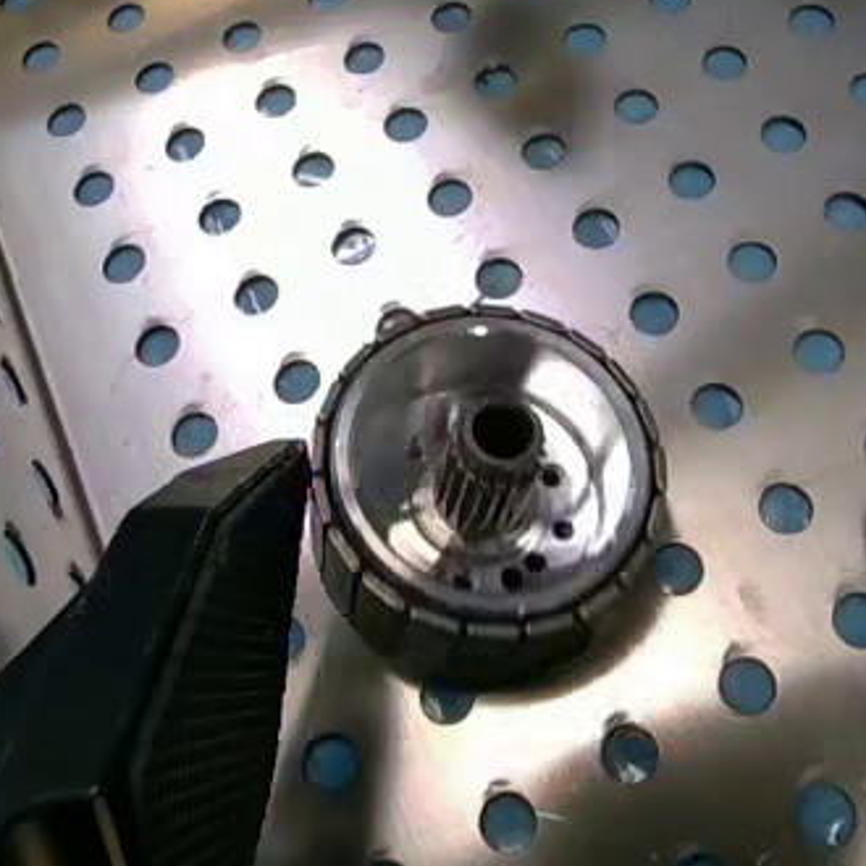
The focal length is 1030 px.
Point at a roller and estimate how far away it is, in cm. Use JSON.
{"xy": [492, 494], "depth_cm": 9.9}
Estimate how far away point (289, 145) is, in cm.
14.7
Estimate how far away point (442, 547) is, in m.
0.101
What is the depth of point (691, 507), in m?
0.119
